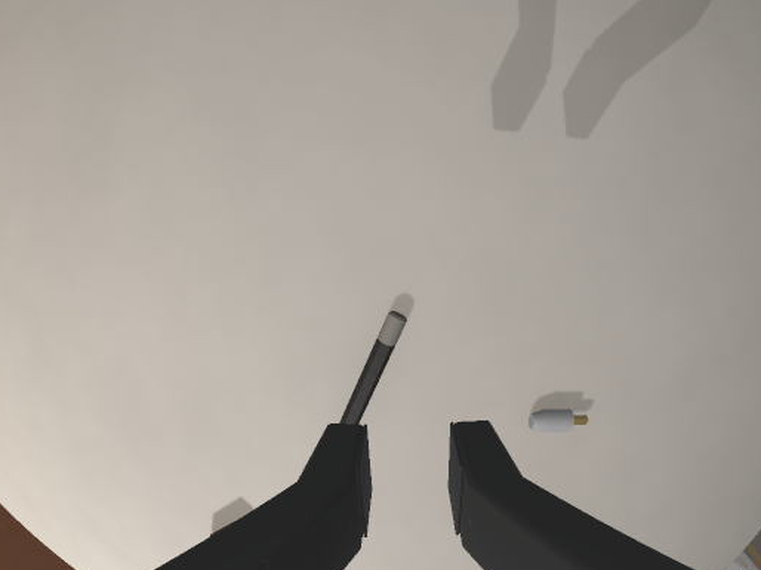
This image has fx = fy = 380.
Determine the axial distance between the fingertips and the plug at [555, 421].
0.083 meters

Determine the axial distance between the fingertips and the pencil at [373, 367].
0.086 meters

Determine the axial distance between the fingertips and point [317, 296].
0.094 meters

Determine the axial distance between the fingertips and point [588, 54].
0.090 meters

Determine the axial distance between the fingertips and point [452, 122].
0.091 meters

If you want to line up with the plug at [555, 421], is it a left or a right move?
right

